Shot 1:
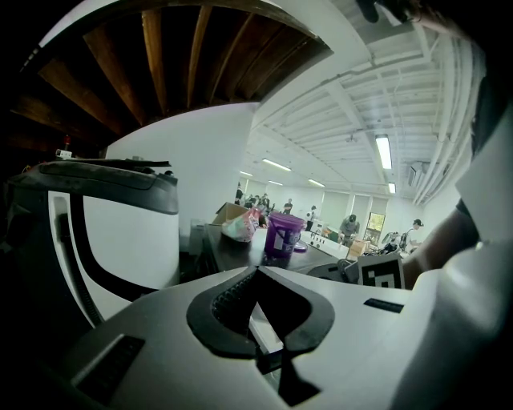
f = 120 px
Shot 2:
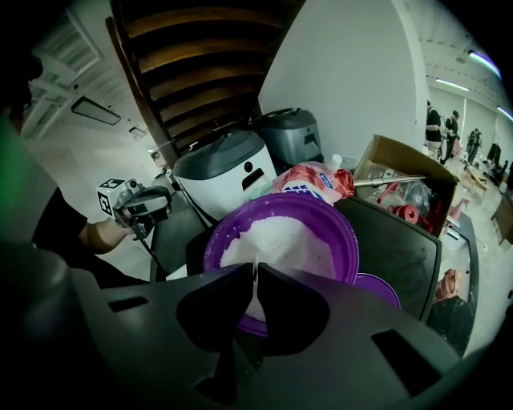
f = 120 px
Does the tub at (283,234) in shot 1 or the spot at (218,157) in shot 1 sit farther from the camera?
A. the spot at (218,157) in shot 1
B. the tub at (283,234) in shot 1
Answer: A.
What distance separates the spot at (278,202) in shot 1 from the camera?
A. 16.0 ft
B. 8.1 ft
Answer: A.
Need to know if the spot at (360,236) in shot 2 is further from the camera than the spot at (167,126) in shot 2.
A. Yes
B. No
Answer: B.
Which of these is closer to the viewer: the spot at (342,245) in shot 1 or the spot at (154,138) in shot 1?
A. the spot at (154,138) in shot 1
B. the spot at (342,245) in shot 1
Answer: A.
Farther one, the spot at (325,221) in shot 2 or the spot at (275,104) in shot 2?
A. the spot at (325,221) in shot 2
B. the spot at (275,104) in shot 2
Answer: B.
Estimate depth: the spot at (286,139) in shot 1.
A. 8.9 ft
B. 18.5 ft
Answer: A.
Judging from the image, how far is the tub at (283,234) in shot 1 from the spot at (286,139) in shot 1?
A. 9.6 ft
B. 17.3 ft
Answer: A.
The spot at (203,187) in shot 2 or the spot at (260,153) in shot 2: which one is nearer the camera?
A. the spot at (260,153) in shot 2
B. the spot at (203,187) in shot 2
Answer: B.
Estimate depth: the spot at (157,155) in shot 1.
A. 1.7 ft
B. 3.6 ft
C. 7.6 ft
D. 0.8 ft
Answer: B.
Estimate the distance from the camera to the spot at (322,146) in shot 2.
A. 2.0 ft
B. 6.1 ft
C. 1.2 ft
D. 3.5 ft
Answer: D.
